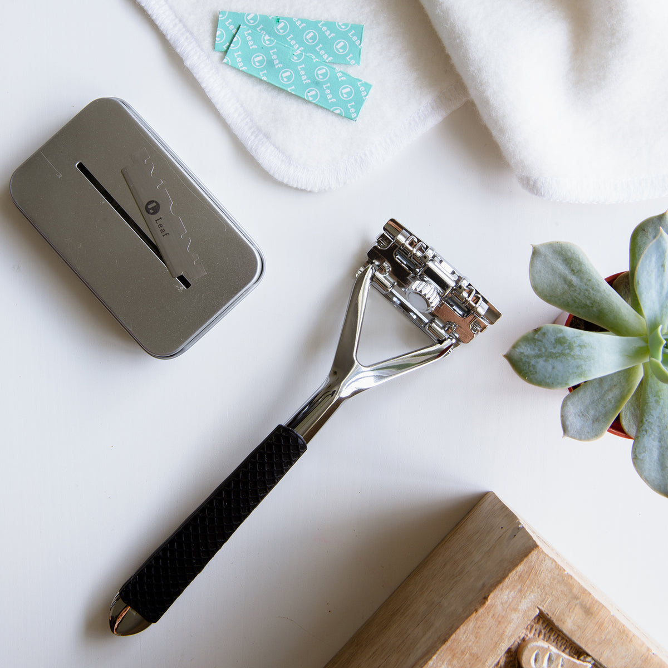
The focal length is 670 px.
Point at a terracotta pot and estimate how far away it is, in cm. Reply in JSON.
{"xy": [594, 327], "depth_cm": 19.4}
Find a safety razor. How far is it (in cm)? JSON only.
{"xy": [290, 440], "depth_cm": 20.7}
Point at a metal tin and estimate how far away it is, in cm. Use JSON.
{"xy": [137, 227], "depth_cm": 21.5}
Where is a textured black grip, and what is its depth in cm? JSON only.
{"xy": [210, 525], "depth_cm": 20.8}
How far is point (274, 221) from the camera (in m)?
0.224
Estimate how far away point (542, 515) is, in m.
0.225
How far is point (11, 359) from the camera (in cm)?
22.3
